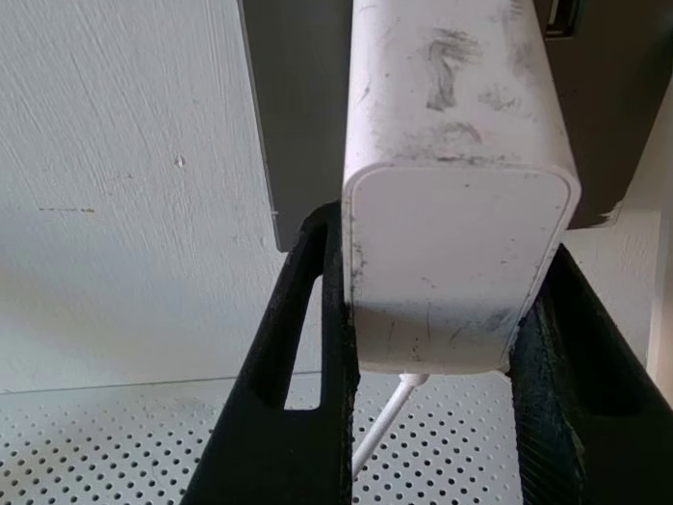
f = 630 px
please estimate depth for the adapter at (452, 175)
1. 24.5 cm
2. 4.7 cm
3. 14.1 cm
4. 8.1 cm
4.
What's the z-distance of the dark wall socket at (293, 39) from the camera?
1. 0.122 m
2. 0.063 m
1.
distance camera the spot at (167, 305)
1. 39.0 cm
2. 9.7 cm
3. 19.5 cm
3.
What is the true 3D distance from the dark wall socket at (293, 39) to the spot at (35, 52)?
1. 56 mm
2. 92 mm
1.
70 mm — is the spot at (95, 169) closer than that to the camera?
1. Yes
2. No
2.
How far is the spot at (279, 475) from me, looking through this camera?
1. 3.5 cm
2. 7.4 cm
2.
